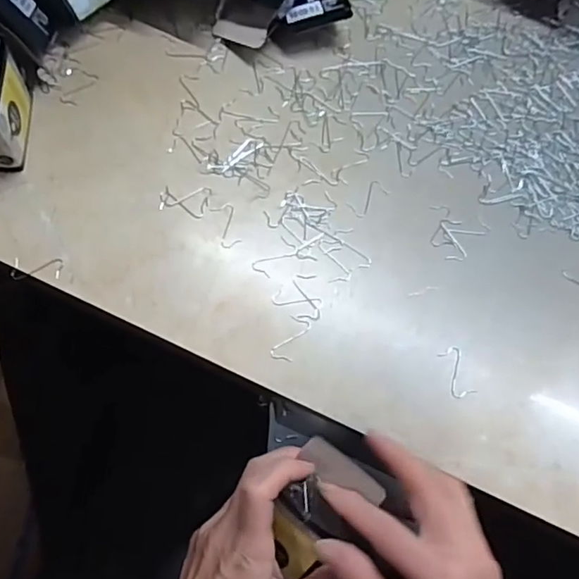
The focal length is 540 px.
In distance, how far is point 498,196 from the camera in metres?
0.440

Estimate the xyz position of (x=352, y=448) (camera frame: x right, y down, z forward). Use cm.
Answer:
(4.3, 11.3, 36.8)

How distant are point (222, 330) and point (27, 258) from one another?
15.0 centimetres

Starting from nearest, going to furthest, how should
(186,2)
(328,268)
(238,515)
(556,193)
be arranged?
(238,515) < (328,268) < (556,193) < (186,2)

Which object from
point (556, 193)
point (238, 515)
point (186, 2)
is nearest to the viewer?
point (238, 515)

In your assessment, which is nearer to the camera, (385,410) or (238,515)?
(238,515)

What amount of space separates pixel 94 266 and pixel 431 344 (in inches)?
9.75

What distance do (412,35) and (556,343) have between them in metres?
0.291

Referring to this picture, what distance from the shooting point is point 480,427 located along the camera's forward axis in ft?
1.185

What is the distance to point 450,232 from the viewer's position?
0.424 m

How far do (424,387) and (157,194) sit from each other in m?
0.241

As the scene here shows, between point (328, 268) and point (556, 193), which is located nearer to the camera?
point (328, 268)

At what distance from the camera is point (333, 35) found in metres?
0.490

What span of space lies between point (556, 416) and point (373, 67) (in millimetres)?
314

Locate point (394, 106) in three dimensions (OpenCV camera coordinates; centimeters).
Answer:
(8.4, -14.5, 46.6)

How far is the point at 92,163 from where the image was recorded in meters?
0.423

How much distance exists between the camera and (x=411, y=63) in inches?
19.21

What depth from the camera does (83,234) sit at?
396mm

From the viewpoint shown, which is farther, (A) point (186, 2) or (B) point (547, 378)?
(A) point (186, 2)

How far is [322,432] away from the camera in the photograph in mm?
373

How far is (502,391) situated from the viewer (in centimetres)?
37.5

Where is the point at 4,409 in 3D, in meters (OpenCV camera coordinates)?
(-0.263, 0.113, 0.473)

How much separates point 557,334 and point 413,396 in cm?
12.1
